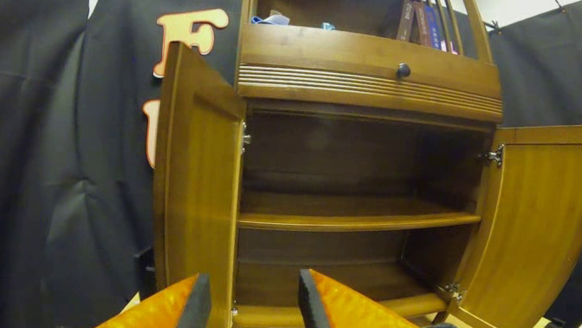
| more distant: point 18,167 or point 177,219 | point 18,167 |
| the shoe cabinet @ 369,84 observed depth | 17in |
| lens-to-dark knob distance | 17in |
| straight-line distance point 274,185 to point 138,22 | 35in |
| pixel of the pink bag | pink bag not found |
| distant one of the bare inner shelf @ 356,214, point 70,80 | point 70,80 |
